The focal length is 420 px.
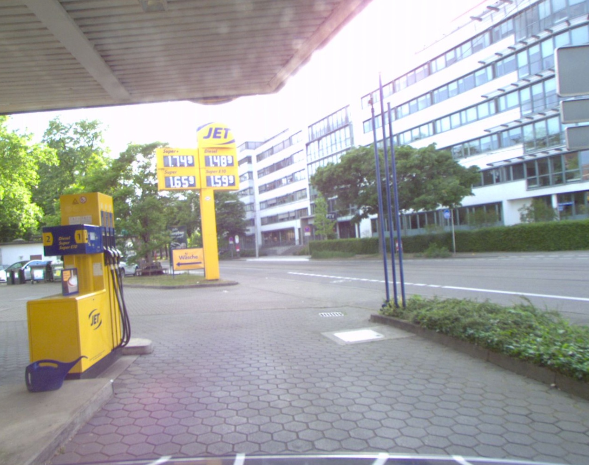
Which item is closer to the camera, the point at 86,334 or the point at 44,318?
the point at 44,318

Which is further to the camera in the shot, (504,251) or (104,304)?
(504,251)

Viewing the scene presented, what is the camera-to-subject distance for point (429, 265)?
2574 cm

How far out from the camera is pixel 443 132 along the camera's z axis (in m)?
45.2

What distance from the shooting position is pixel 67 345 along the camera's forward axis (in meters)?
4.31

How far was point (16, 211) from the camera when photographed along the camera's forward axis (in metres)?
32.5

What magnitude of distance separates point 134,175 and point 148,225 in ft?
11.5

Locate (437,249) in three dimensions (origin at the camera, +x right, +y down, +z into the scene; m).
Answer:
(10.12, 1.29, 32.22)

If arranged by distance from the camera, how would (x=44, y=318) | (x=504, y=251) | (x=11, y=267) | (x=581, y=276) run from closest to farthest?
1. (x=44, y=318)
2. (x=581, y=276)
3. (x=11, y=267)
4. (x=504, y=251)

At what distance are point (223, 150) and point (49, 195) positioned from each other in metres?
45.0

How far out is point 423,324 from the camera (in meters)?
7.14

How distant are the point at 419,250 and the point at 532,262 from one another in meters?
15.6

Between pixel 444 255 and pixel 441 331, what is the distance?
2557 cm

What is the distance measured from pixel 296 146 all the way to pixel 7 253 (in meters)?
47.2

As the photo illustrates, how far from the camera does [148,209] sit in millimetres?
23583

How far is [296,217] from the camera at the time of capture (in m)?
75.0

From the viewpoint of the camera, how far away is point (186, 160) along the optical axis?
20.1 metres

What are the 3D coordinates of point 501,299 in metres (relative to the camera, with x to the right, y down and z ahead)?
(5.62, 1.85, 12.49)

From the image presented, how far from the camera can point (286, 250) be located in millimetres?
63207

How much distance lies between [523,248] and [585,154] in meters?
25.5

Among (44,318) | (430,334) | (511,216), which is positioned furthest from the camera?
(511,216)

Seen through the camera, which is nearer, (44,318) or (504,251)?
(44,318)

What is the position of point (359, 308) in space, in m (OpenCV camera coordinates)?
(1.63, 2.02, 11.45)
